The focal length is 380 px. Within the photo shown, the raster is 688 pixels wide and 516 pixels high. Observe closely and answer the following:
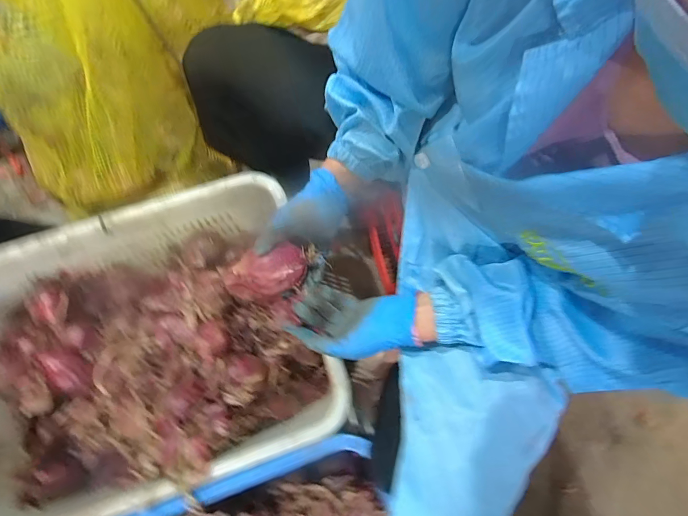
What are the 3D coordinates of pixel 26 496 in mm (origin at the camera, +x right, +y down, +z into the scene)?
(-515, 387, 614)

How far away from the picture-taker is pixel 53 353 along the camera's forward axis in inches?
26.20

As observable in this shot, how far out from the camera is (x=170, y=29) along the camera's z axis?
0.768 metres

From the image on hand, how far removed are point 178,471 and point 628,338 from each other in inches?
22.05

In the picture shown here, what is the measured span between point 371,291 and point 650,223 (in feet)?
2.276

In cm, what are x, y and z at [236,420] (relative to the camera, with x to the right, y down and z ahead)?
(-17.5, 26.4, 61.6)

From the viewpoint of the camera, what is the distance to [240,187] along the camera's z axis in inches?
25.54

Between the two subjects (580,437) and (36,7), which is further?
(580,437)

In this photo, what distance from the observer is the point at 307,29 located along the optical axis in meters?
1.108

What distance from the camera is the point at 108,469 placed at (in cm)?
64.5

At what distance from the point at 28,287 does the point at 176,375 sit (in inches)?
12.88

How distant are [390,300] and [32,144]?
643 millimetres

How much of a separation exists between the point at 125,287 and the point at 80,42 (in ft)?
1.426

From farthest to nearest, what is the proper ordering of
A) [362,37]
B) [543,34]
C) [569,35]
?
1. [362,37]
2. [543,34]
3. [569,35]

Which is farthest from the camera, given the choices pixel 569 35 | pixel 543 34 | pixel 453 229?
pixel 453 229

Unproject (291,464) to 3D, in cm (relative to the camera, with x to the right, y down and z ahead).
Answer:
(-7.5, 29.1, 53.5)

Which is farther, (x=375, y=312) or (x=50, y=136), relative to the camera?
(x=50, y=136)

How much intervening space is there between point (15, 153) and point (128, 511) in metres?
0.958

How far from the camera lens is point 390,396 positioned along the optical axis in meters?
0.754

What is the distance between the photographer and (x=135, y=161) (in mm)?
677

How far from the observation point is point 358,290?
893mm

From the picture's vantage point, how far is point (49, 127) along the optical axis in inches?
24.14
